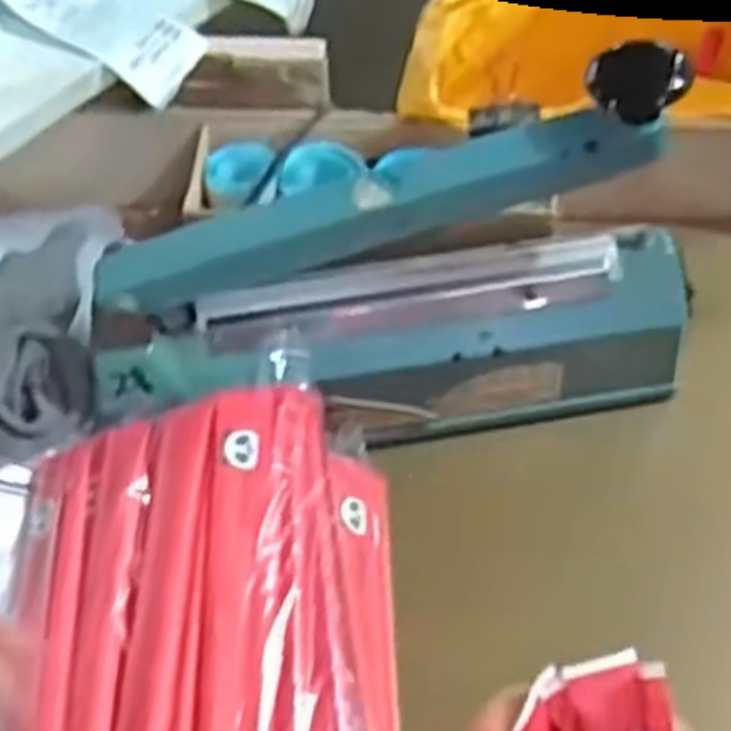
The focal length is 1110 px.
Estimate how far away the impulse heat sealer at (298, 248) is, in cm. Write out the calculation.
Edge pixels: (91, 366), (680, 267)
Physical size ≈ 28.6 cm
Apparent size = sqrt((680 - 91)^2 + (366 - 267)^2) = 597 px
Depth = focal length * physical size / apparent size = 1110 * 28.6 / 597 = 53.2 cm
